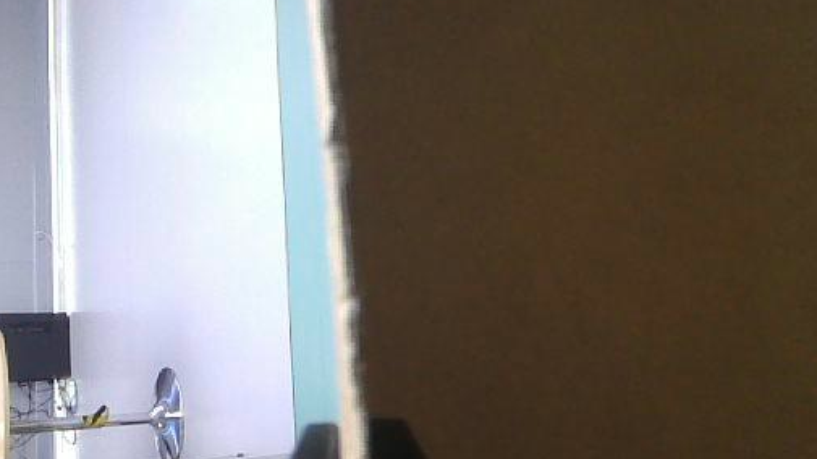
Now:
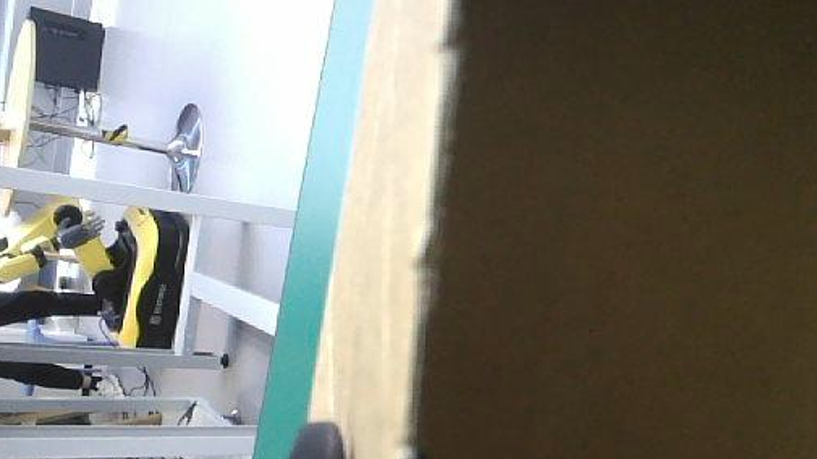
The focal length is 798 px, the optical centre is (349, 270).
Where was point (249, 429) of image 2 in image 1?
out of view
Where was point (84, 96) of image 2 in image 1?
[58, 384]
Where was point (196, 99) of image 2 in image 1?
[170, 362]
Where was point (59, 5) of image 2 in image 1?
[21, 306]
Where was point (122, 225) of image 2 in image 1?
out of view
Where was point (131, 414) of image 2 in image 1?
out of view
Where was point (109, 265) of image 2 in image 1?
out of view
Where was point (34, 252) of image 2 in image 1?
out of view
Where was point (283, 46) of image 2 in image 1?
[243, 295]
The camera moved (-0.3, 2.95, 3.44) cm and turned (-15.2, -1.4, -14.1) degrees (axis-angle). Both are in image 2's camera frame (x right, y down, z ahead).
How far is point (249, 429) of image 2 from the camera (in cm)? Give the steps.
In image 1: out of view, so can't triangulate
Depth ~ 223.6 cm
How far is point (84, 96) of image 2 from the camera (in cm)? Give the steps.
In image 1: (58, 384)
Lens distortion: small
With the camera's turn undone = (58, 384) rotated by (15.2, 1.4, 14.1) degrees = (84, 101)
Shift in y = 101 - 96 = 5 px, too small to triangulate
Depth ~ 538.0 cm
